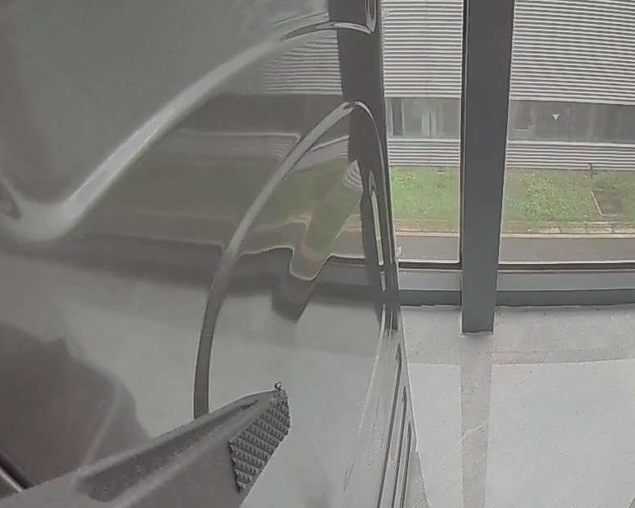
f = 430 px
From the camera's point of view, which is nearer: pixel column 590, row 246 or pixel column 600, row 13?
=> pixel column 600, row 13
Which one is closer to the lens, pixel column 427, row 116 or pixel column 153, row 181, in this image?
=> pixel column 153, row 181
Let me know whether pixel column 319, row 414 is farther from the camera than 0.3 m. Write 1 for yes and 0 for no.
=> 0
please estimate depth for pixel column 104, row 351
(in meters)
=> 0.099 m
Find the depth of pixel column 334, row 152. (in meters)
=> 0.248 m
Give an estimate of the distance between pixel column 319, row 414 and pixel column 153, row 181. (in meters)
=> 0.170 m
